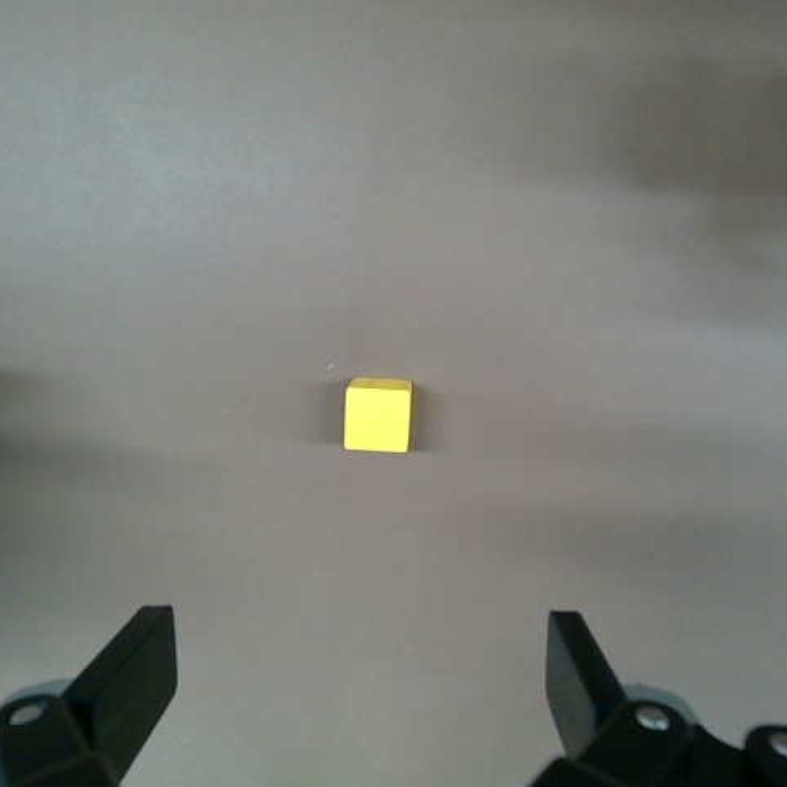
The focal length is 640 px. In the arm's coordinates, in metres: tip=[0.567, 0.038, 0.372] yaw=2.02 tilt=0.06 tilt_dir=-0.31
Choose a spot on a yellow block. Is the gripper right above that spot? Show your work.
Yellow block: pixel (377, 413)
Spot straight below the gripper: (409, 405)
Offset right in the picture ≈ -0.024 m
Offset up in the picture ≈ -0.006 m
Picture right, in the arm's axes = (cos(yaw), sin(yaw)) = (cos(2.02), sin(2.02)) = (-0.434, 0.901)
Picture up, in the arm's axes = (-sin(yaw), cos(yaw)) = (-0.901, -0.434)
Move = offset right × picture right + offset up × picture up = -0.024 × (-0.434, 0.901) + (-0.006) × (-0.901, -0.434) = (0.016, -0.019) m
New position = tip + move = (0.567, 0.038) + (0.016, -0.019) = (0.583, 0.019) m
Length of the move = √(0.016² + (-0.019)²) = 0.025 m
Lined up (within 0.02 m)? 0.025 ≥ 0.02, so no
